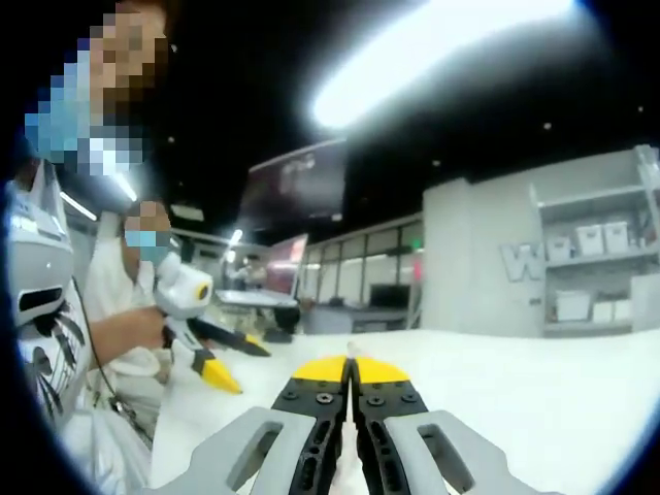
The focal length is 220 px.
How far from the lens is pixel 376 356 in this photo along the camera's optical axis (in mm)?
607

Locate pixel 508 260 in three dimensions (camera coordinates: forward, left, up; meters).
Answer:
(2.573, -2.437, -0.083)

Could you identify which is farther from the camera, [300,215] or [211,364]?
[300,215]

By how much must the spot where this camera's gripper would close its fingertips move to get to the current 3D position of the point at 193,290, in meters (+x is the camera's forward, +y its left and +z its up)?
(0.115, 0.215, 0.007)

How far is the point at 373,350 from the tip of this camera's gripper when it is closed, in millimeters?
620

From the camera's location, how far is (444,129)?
7.759ft

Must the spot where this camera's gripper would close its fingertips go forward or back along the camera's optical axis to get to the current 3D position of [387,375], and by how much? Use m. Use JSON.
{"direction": "back", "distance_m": 0.042}

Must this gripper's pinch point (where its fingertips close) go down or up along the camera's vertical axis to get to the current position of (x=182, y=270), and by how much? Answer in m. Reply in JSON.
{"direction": "up", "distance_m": 0.034}

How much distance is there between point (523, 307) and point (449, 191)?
235.9cm

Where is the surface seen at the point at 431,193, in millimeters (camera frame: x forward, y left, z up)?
(3774, -1643, 1156)

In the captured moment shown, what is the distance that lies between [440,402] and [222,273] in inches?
199.94

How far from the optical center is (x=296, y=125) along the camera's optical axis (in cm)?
222.7

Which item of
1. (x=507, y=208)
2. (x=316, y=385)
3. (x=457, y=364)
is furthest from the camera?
(x=507, y=208)

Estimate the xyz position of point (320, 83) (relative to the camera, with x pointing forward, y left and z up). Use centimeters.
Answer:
(168.0, 23.9, 171.6)

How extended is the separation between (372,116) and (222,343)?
279.8 cm

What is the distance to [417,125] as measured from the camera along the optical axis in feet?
7.821

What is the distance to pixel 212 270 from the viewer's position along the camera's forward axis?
4287 mm

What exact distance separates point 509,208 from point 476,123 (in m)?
1.433

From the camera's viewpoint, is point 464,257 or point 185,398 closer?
point 185,398

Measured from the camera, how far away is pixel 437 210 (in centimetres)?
363.2

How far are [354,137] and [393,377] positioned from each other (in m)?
3.089

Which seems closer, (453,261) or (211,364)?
(211,364)

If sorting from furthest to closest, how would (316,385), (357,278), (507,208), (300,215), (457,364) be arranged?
(357,278) → (507,208) → (300,215) → (457,364) → (316,385)

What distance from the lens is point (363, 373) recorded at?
3.44 inches

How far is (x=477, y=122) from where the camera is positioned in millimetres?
2094

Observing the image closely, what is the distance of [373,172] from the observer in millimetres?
3453

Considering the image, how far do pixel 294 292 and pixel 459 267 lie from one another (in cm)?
311.9
